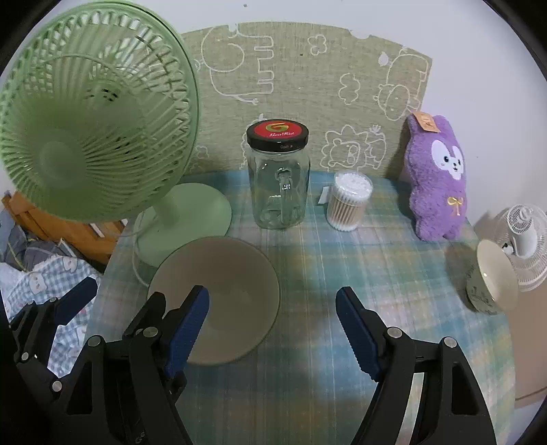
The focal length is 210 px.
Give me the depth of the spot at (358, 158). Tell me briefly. Somewhere near 0.356 m.
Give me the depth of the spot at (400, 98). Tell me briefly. Somewhere near 0.251 m.
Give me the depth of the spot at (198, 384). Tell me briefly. Somewhere near 0.174 m.
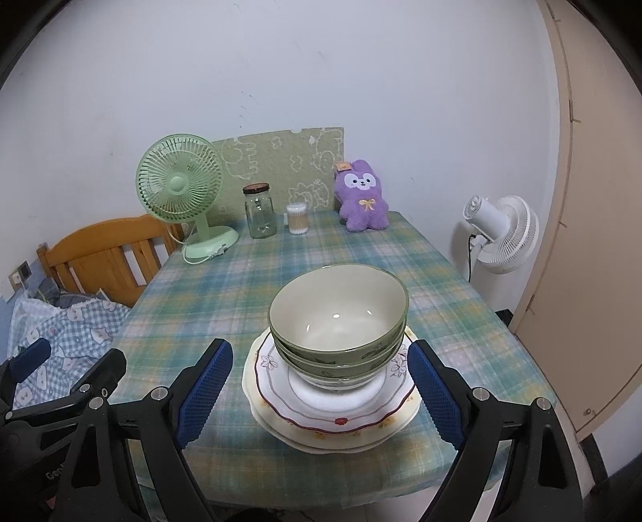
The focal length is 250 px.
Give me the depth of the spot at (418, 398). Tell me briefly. Somewhere near 0.211 m.
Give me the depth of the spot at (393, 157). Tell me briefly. Somewhere near 0.699 m.
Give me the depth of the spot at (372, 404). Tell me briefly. Somewhere near 0.220 m.
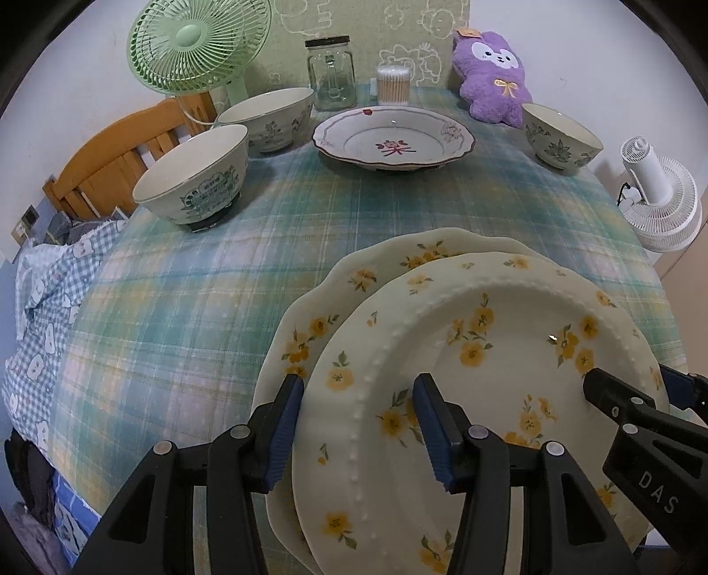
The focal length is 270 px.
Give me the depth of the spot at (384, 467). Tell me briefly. Somewhere near 0.101 m.
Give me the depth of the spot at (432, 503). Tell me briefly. Somewhere near 0.099 m.
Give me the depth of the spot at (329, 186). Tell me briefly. Somewhere near 0.246 m.
